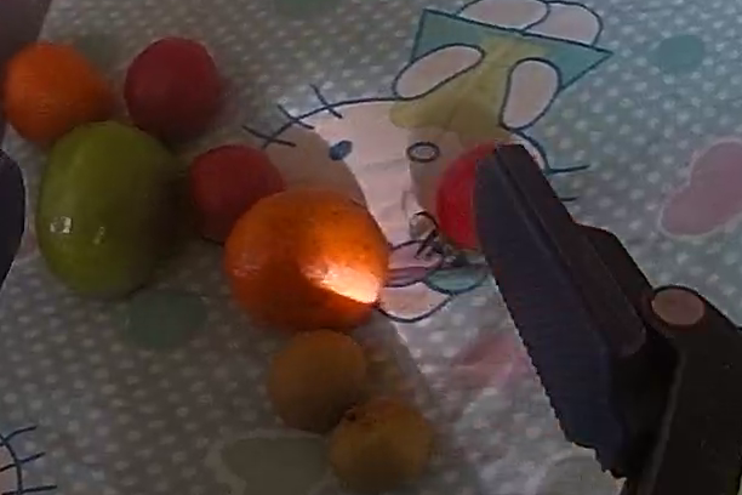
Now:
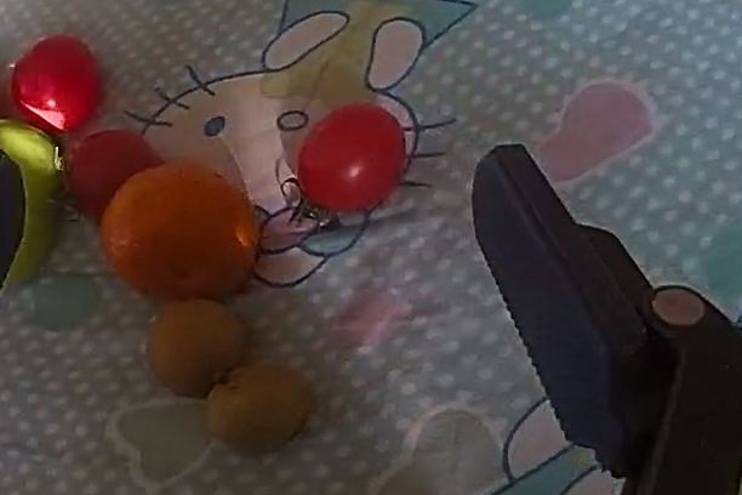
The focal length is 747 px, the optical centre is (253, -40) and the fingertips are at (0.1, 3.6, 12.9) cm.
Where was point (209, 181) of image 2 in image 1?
[348, 208]
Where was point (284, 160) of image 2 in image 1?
[412, 192]
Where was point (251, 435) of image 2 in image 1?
[370, 473]
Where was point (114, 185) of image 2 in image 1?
[233, 202]
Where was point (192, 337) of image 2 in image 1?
[317, 369]
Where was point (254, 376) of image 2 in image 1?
[378, 412]
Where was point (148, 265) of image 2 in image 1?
[276, 290]
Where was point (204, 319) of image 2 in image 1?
[331, 351]
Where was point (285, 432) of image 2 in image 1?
[406, 471]
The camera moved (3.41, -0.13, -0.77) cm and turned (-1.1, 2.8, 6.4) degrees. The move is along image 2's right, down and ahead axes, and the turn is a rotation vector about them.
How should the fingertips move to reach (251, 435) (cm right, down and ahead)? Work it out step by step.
Match in image 1: (370, 473)
Lens distortion: too large to triangulate
Depth by eye: about 14.9 cm
Right of the camera: about -0.1 cm
Down from the camera: about 11.1 cm
Offset = (right, down, depth) - fingertips = (-0.1, 11.1, 14.9) - (0.1, 3.6, 12.9) = (-0.2, 7.5, 2.0) cm
Between the fingers? no
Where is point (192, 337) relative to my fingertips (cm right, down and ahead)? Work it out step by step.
Match in image 1: (317, 369)
Lens distortion: too large to triangulate
Depth by eye: about 16.9 cm
Right of the camera: about -1.5 cm
Down from the camera: about 9.4 cm
Offset = (right, down, depth) - fingertips = (-1.5, 9.4, 16.9) - (0.1, 3.6, 12.9) = (-1.6, 5.8, 4.0) cm
Between the fingers? no
